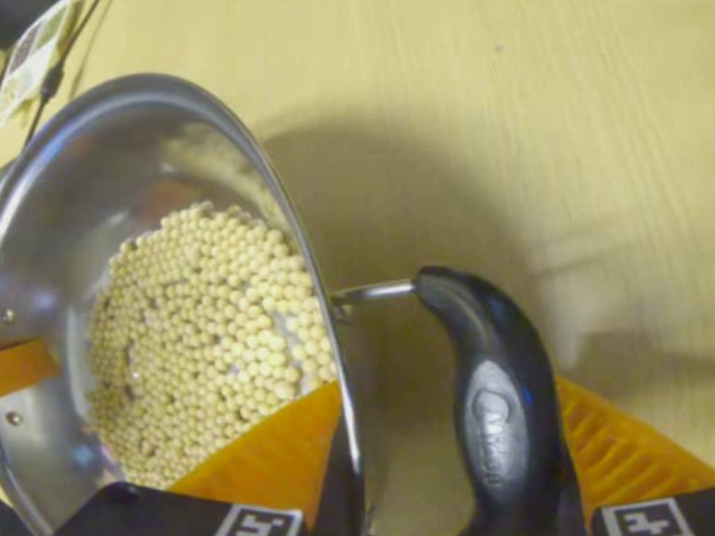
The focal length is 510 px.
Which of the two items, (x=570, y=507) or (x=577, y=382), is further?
(x=577, y=382)

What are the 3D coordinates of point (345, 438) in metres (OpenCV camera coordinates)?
(-0.004, 0.049, 0.119)

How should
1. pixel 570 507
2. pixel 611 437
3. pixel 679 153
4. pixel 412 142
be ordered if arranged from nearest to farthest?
pixel 570 507, pixel 611 437, pixel 679 153, pixel 412 142

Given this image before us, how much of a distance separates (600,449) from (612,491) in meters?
0.019

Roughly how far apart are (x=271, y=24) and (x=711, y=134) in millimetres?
279

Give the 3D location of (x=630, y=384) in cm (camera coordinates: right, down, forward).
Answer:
(10.9, 6.0, 18.1)

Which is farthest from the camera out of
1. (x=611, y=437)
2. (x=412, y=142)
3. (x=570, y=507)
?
(x=412, y=142)

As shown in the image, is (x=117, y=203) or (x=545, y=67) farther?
(x=117, y=203)

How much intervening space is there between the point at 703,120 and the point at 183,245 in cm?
25.7

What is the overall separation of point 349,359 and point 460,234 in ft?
0.388

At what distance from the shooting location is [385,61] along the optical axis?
249 mm

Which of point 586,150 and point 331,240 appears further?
point 331,240

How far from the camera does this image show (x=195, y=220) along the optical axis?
0.800 feet

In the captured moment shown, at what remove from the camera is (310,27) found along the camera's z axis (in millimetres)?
279

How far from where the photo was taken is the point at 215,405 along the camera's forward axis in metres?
0.226

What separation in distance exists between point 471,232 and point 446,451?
11.4cm

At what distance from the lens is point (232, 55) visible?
31.0cm

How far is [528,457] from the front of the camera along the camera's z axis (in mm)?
98

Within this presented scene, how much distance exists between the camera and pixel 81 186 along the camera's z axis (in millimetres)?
246

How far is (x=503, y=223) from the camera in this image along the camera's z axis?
21.2 centimetres

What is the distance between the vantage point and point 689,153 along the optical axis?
17.2cm

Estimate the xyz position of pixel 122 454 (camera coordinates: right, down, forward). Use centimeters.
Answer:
(-14.2, 13.0, 25.5)

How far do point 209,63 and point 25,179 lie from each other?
164 millimetres
